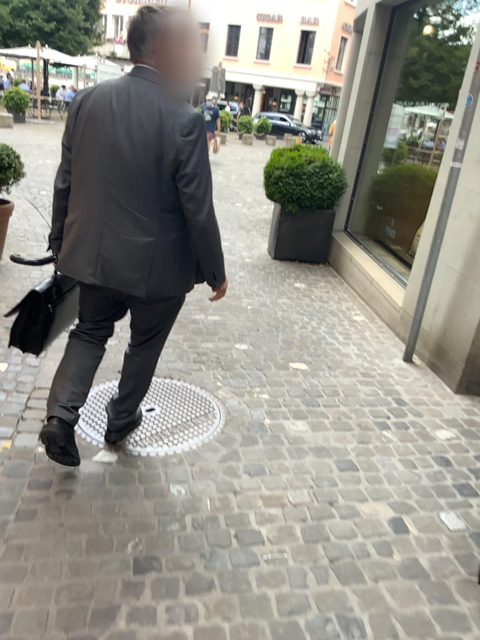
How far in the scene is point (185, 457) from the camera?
7.22ft

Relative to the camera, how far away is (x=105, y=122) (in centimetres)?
165

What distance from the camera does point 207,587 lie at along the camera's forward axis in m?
1.57

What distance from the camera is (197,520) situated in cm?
185

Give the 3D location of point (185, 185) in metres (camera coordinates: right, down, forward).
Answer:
(-0.18, -0.42, 1.72)

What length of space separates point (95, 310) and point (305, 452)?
109 cm

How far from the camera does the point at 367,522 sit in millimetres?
1924

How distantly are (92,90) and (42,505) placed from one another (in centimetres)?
140

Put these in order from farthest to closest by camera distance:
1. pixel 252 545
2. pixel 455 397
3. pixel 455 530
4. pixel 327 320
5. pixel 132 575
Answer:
pixel 327 320
pixel 455 397
pixel 455 530
pixel 252 545
pixel 132 575

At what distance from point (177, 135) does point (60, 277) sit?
2.41 ft

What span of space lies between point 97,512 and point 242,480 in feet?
1.87

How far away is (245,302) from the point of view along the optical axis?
164 inches

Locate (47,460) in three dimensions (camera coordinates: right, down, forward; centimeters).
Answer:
(-72, 56, 200)

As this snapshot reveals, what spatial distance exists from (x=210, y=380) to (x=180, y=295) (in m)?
1.06

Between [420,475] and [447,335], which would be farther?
[447,335]

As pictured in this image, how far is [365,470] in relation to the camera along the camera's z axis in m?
2.23

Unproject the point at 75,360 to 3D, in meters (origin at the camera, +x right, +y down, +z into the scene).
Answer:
(-0.62, 0.18, 1.99)

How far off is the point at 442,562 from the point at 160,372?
1708 millimetres

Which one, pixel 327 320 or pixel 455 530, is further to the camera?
pixel 327 320

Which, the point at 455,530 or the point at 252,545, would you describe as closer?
the point at 252,545

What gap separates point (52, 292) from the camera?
2027 millimetres

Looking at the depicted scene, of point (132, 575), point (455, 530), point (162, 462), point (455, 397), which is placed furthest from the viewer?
point (455, 397)

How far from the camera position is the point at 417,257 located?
3393mm
